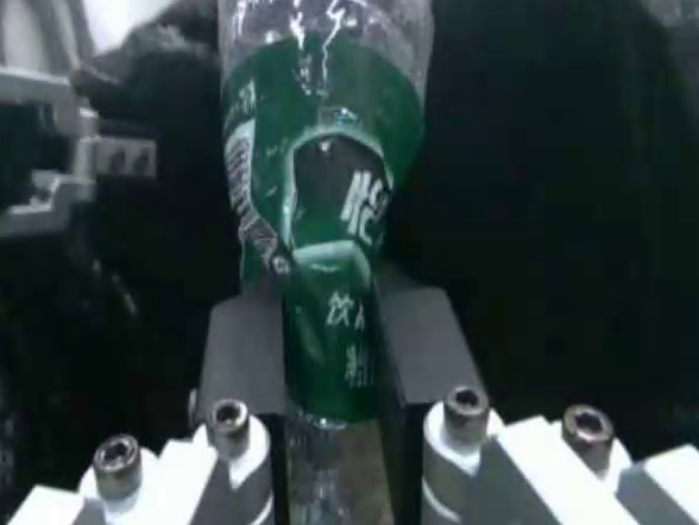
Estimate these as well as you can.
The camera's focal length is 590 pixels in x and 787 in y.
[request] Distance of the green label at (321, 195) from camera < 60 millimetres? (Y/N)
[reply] N
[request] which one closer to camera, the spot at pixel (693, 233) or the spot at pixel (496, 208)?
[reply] spot at pixel (693, 233)
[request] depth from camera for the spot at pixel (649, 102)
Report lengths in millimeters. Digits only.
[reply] 195
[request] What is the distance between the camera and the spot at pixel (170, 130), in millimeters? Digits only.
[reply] 219
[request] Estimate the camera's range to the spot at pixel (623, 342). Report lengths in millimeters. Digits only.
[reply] 220
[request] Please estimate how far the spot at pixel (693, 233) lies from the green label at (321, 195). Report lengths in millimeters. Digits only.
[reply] 132
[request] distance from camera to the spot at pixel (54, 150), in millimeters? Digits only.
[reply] 187
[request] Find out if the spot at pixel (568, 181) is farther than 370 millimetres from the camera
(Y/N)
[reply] N
